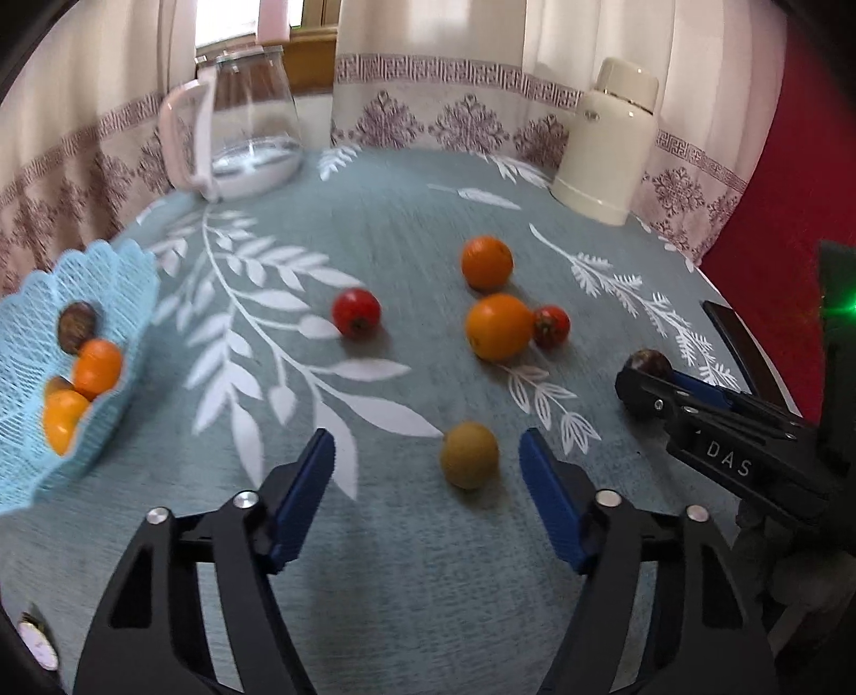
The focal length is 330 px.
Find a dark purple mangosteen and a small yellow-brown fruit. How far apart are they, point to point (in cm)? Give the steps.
Dark purple mangosteen: at (649, 362), depth ~ 16.1 cm
Small yellow-brown fruit: at (469, 455), depth ~ 12.8 cm
Gap across the image ~ 11.8 cm
Depth gap = 16.1 - 12.8 = 3.3 cm
Straight-line distance = sqrt(gap across the image**2 + depth gap**2) = sqrt(11.8**2 + 3.3**2) = 12.3 cm
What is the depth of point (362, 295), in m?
0.182
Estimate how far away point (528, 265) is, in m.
0.266
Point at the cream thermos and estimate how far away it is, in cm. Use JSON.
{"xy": [610, 145], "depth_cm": 31.4}
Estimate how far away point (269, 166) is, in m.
0.323
